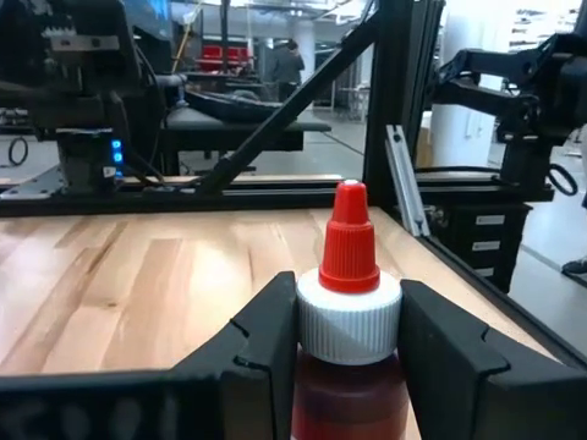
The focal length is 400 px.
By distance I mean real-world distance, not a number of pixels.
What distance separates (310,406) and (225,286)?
0.234 metres

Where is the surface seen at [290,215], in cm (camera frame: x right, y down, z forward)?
(-0.3, -0.5, 48.6)

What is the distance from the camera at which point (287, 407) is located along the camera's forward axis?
86mm

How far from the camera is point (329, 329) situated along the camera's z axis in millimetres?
89

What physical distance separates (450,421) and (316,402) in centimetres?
3.1

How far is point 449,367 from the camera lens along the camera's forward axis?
0.239ft

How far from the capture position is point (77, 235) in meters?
0.411

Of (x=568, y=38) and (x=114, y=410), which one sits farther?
(x=568, y=38)

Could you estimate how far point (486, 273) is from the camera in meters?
0.576

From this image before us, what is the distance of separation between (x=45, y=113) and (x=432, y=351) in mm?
458

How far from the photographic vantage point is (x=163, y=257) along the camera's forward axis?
1.211 ft

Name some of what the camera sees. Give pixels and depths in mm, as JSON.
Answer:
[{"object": "white collar", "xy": [347, 320], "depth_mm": 88}]

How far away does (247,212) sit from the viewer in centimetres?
49.7

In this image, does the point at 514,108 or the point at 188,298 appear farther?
the point at 514,108

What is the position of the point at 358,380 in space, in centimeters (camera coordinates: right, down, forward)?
(1.5, 3.7, 9.1)

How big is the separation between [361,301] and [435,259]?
30.9 cm

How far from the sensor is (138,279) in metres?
0.328

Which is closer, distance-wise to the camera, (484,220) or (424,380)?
(424,380)
